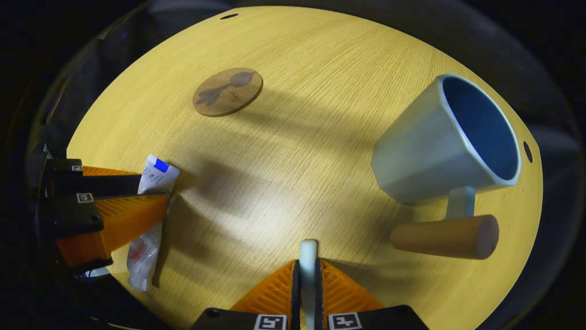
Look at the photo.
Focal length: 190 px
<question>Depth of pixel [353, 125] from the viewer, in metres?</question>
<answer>approximately 0.160 m</answer>
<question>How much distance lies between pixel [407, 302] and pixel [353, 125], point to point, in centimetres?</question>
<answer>approximately 19.5 cm</answer>
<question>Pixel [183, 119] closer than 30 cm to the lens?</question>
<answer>yes</answer>
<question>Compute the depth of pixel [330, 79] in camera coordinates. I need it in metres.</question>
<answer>approximately 0.184 m</answer>
